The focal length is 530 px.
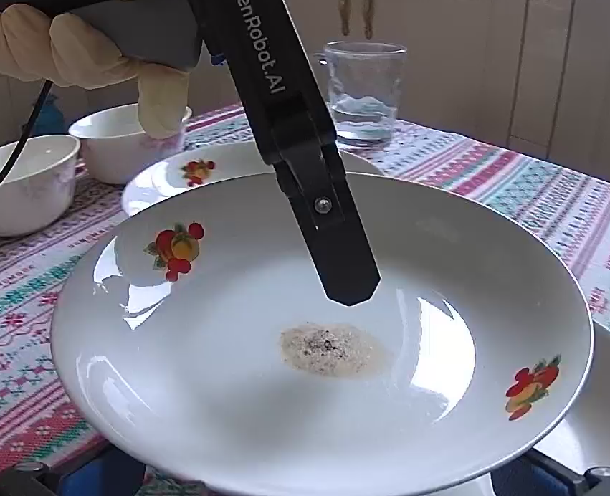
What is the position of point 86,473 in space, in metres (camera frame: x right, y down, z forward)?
(-0.046, 0.046, 0.098)

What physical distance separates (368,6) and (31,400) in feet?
3.573

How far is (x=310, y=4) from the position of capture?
1.183 m

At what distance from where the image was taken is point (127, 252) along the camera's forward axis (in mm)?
178

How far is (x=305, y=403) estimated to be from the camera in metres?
0.157

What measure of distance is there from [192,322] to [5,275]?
235 mm

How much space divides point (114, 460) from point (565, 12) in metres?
1.015

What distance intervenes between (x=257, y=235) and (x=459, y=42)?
953 mm

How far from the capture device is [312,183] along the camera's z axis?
5.61 inches

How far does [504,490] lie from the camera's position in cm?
11.0

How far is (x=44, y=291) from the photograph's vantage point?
0.316 metres

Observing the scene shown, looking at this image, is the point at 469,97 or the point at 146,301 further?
the point at 469,97

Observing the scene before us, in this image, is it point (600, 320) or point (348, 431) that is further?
point (600, 320)

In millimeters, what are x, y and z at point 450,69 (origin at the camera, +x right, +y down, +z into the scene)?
(295, -374, 1036)

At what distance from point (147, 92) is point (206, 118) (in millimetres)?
441

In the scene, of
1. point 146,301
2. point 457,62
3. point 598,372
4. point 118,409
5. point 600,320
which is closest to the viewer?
point 118,409

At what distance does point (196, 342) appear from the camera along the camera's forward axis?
0.564 ft

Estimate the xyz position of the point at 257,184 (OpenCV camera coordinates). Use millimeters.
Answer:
(-19, -25, 209)

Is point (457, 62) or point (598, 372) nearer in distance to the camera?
point (598, 372)

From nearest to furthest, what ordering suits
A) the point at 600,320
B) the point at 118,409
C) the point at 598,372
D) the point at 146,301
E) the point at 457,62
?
the point at 118,409 → the point at 146,301 → the point at 598,372 → the point at 600,320 → the point at 457,62

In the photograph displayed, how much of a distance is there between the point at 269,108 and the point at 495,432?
0.101m

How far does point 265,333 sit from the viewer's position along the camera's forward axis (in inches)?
7.08

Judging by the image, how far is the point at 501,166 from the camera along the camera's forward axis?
19.54 inches
